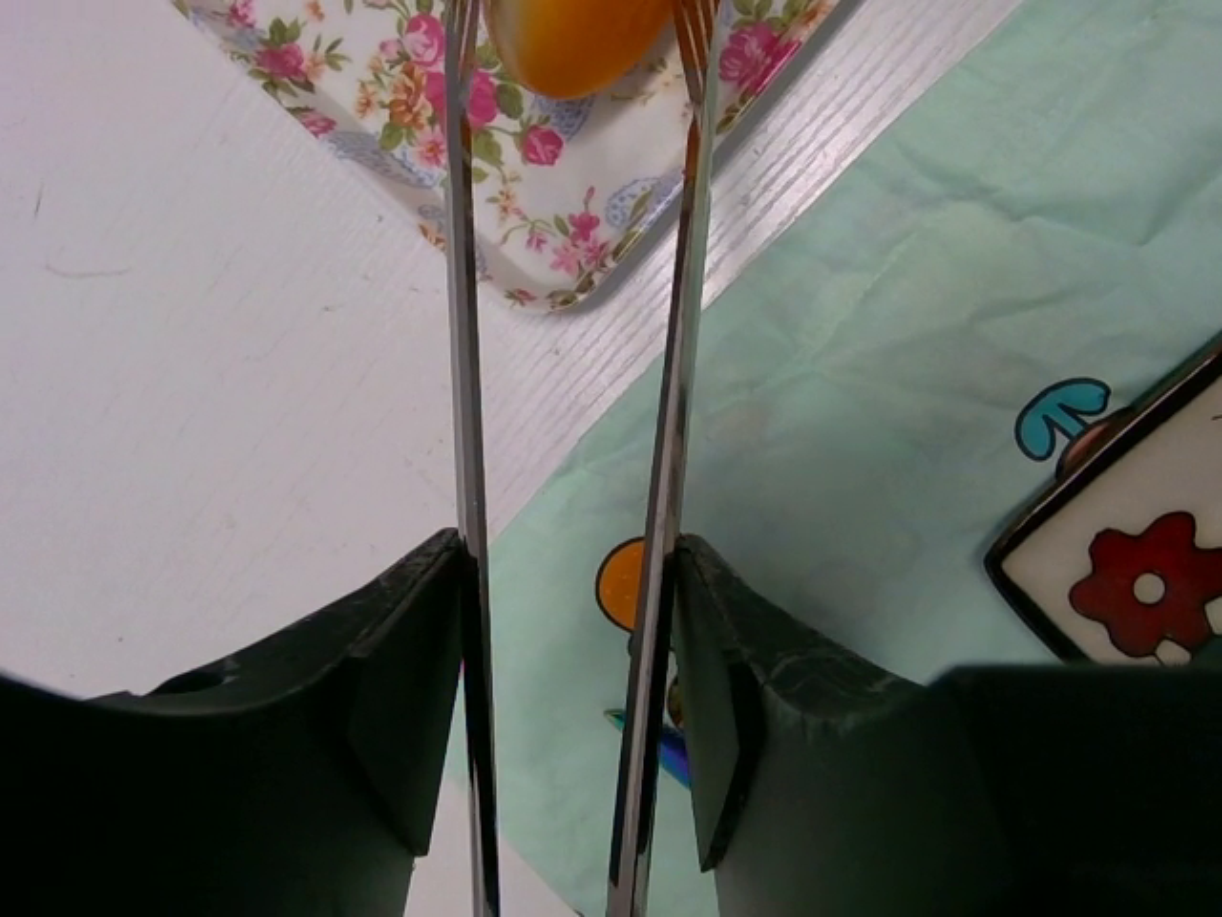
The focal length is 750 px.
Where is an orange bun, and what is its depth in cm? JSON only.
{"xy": [575, 39], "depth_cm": 19.0}
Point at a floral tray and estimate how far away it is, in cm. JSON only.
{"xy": [384, 98], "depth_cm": 24.2}
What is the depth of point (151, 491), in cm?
29.2
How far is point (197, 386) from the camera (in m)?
0.279
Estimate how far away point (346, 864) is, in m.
0.082
